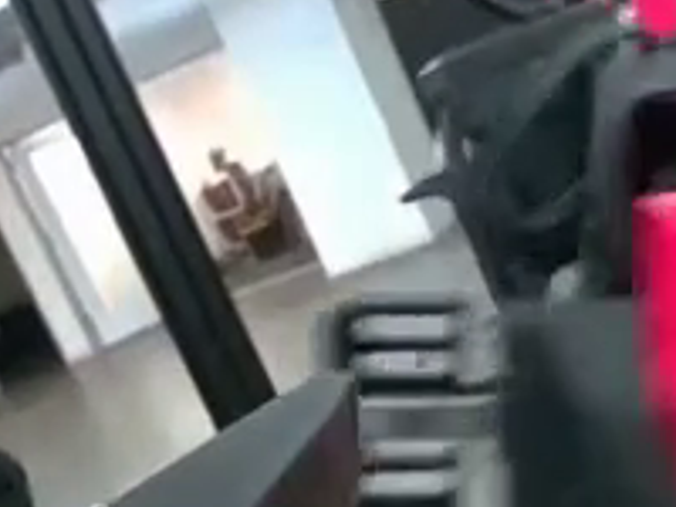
1. How far does the camera sit from pixel (49,376), in metres?
5.4 m
2. Camera-to-pixel (305,59) range, in metres?
5.5 m
3. Is pixel (332,231) nearer than 9 m to the camera or not? Write 1 for yes and 0 for no.
1
4. Would you say pixel (15,393) sits under 7.3 m away from the camera? Write 1 for yes and 0 for no.
1
